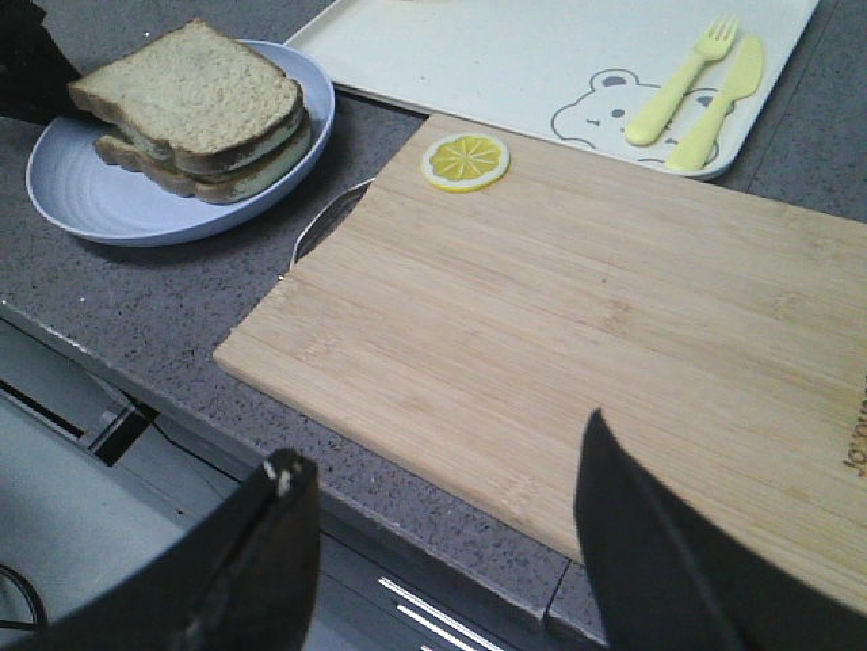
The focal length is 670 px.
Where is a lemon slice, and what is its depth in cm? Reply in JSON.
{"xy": [465, 162], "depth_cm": 43.9}
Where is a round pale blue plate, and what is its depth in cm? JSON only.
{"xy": [106, 204], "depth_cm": 48.5}
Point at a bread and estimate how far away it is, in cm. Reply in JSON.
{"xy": [197, 98], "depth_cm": 46.0}
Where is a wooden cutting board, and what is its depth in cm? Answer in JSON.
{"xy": [455, 331], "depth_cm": 35.8}
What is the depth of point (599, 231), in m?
0.390
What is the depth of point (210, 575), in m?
0.075
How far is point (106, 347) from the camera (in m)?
0.406
